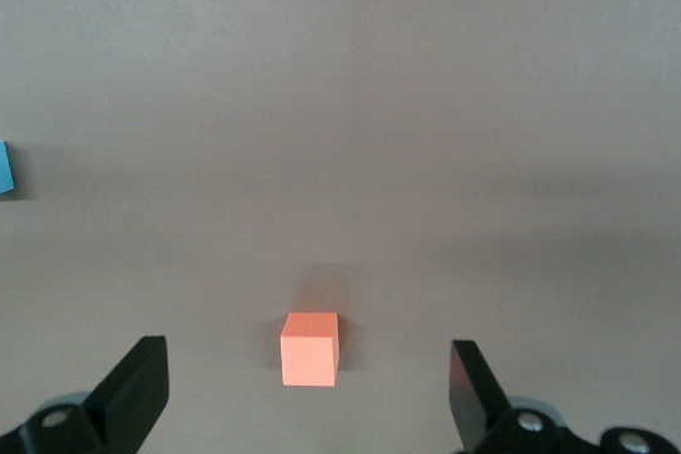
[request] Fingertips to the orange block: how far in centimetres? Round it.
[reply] The orange block is 41 cm away.
